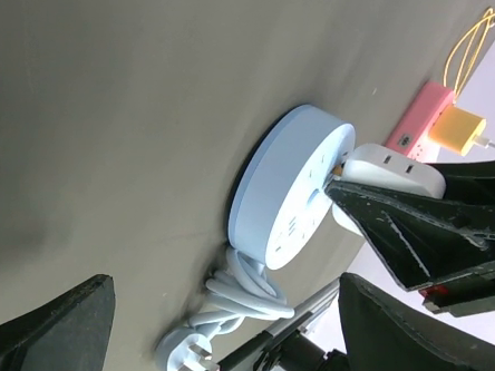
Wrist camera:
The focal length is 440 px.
> Would the socket located at (289, 187) have to shift left in the image to move horizontally toward the plug located at (397, 169)?
no
> From the camera's view, which of right or left makes the statement 'the plug located at (397, 169) lies to the ___ of the socket located at (289, 187)' true?
right
